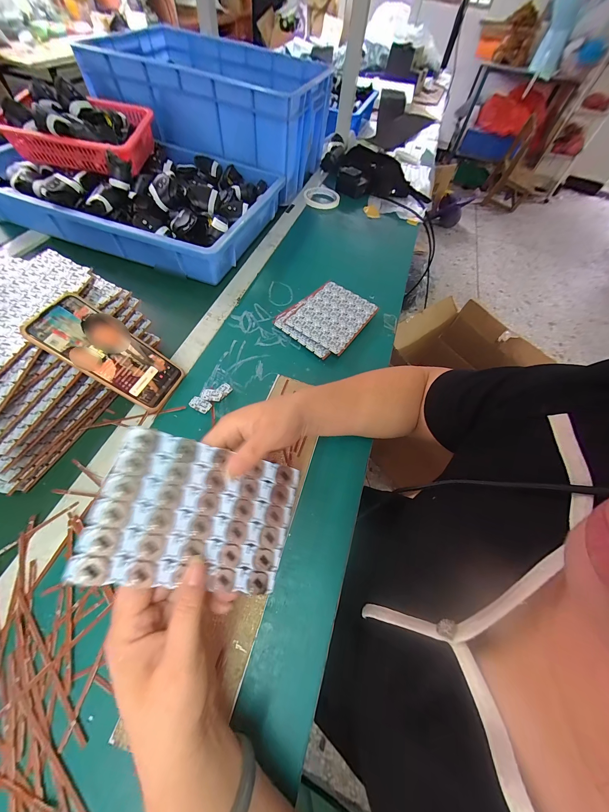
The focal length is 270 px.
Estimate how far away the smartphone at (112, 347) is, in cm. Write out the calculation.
Edges: (41, 312), (174, 390)
Real size across the line of sight ≈ 20.3 cm
Apparent size = √((174 − 41)² + (390 − 312)²) = 154 px
Depth = focal length × real size / apparent size = 270 × 20.3 / 154 = 35.6 cm
